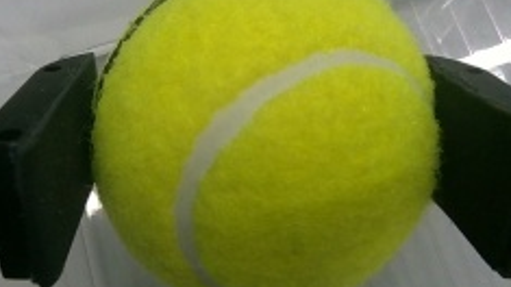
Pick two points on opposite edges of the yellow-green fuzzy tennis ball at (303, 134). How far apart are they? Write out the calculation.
Physical size ~ 6.4 cm
Edges: (94, 134), (435, 134)
Size in the image = 435 - 94 = 341 px
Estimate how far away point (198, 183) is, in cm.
7.7
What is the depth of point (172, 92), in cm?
7.8
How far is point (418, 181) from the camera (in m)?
0.085
